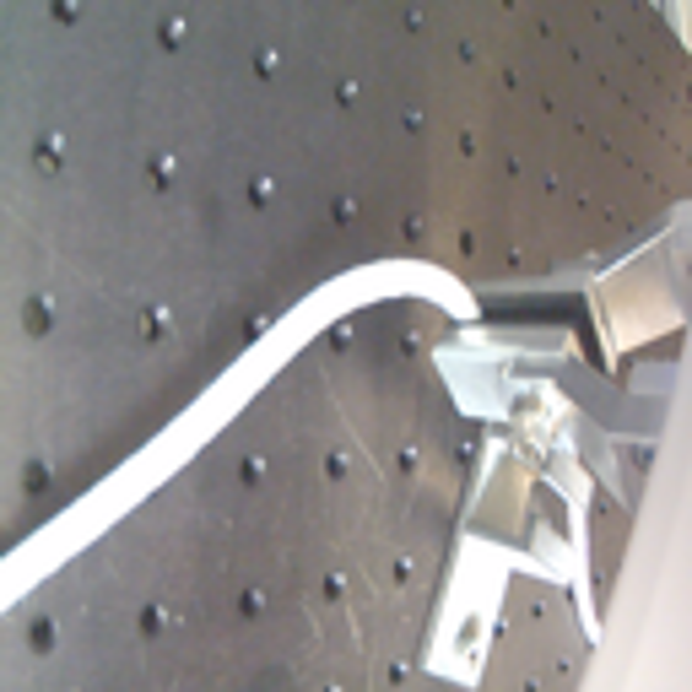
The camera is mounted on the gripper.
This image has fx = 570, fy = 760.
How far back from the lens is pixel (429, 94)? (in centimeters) Depth: 16.5 centimeters.
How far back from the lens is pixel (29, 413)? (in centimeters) Depth: 10.0 centimeters.
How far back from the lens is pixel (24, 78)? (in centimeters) Depth: 9.8 centimeters.
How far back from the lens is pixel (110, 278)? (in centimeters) Depth: 11.0 centimeters.
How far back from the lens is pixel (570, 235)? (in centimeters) Depth: 21.2 centimeters.
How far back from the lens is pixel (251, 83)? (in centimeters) Depth: 12.9 centimeters.
